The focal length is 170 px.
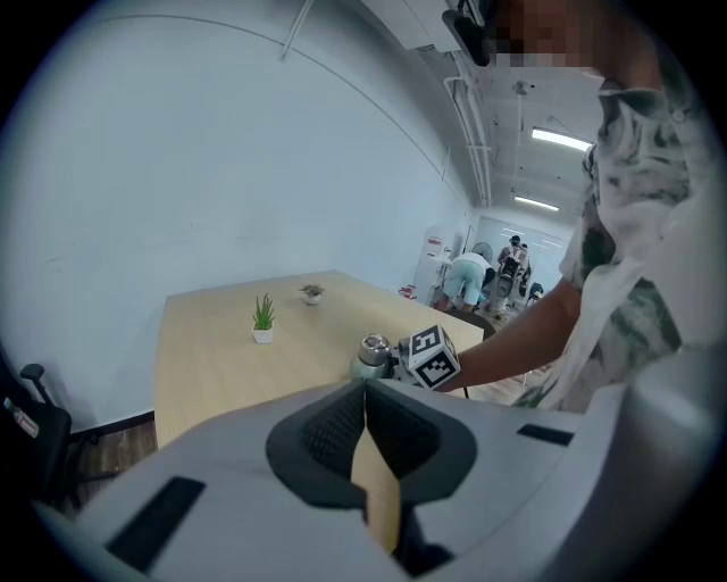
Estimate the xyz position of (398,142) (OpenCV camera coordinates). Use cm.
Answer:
(34.5, -142.8, 131.2)

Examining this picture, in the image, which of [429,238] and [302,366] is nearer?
[302,366]

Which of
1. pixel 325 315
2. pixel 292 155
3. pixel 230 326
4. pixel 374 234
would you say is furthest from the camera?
pixel 374 234

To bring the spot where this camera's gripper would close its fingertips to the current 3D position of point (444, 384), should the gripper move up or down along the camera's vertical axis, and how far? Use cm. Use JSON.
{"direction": "down", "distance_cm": 11.6}

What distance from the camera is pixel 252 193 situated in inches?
27.57

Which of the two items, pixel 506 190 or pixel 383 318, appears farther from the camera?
pixel 506 190

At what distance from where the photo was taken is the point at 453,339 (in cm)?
57.7

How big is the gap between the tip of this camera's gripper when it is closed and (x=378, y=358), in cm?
17.9

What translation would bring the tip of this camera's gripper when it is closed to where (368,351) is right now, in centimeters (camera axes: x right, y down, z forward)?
(0.3, 4.6, 16.5)

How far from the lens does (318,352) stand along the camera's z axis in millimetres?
428

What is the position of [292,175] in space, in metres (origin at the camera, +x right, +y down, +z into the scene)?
(-0.388, -0.651, 0.811)

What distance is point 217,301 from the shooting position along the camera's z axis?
564mm

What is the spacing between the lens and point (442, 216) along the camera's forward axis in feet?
8.91

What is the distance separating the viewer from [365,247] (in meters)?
1.49

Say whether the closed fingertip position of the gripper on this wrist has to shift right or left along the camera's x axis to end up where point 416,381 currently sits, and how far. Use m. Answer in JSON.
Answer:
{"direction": "right", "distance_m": 0.080}

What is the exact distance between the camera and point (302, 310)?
62.5cm

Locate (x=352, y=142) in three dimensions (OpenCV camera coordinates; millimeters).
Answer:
(-66, -1065, 991)

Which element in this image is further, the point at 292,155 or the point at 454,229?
the point at 454,229

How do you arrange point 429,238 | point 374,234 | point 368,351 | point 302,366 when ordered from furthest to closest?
1. point 429,238
2. point 374,234
3. point 302,366
4. point 368,351

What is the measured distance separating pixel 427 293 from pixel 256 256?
2.39 metres

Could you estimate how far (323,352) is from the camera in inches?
16.95

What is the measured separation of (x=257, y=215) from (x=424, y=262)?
232.1 cm

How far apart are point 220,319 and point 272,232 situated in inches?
22.45

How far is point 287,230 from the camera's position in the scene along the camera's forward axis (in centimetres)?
91.9

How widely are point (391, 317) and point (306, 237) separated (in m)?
0.74

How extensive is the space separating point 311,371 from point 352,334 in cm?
19.3

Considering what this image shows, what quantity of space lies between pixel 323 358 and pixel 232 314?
0.38m
